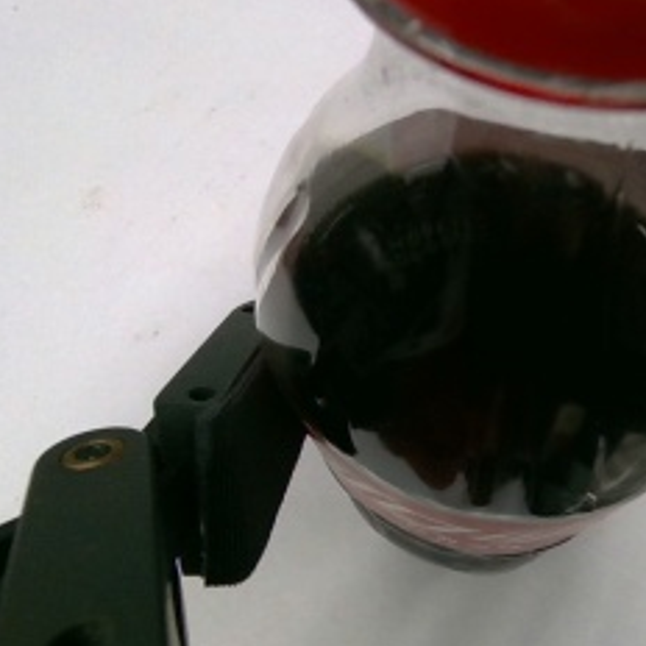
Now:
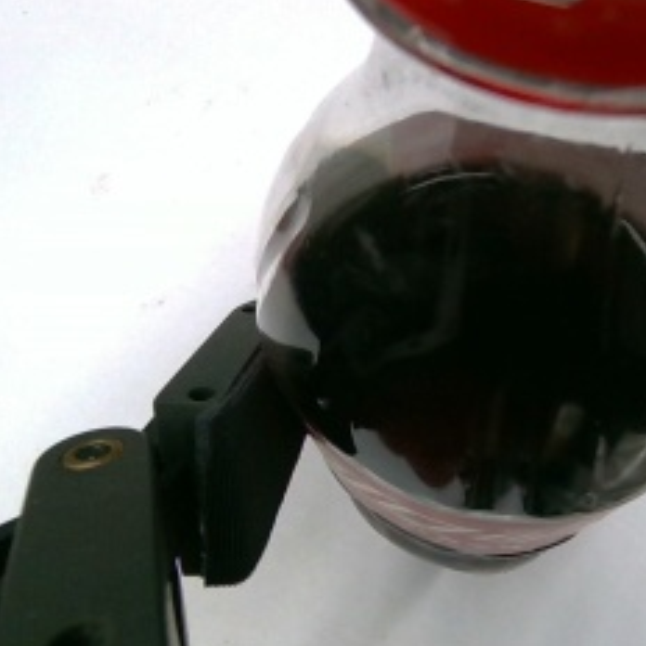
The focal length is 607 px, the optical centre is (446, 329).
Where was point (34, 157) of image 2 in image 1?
[22, 167]
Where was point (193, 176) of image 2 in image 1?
[194, 191]
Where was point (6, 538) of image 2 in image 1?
on the gripper
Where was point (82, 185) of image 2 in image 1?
[73, 199]
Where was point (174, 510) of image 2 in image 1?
on the gripper
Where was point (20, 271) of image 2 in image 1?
[4, 295]
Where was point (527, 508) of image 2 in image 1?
on the gripper
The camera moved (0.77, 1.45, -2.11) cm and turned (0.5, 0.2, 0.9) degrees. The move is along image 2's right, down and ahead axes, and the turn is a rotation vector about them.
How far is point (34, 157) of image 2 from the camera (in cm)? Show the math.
Same point in image 1: (22, 167)
Lens distortion: small
Corrected for the turn = (22, 167) rotated by (-0.5, -0.2, -0.9) degrees = (17, 179)
Parallax in y = 179 - 157 = 22 px
Pixels from centre = 179 - 329 = -150 px
Depth = (focal length * move down - pixels from centre * move ahead) / parallax = (607 * 1.45 - (-150) * (-2.11)) / 22 = (880.15 - 316.5) / 22 = 563.65 / 22 = 25.6 cm
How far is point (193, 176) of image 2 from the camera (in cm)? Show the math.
Same point in image 1: (194, 191)
Lens distortion: small
Corrected for the turn = (194, 191) rotated by (-0.5, -0.2, -0.9) degrees = (190, 200)
Parallax in y = 200 - 176 = 24 px
Pixels from centre = 200 - 329 = -129 px
Depth = (focal length * move down - pixels from centre * move ahead) / parallax = (607 * 1.45 - (-129) * (-2.11)) / 24 = (880.15 - 272.19) / 24 = 607.96 / 24 = 25.3 cm
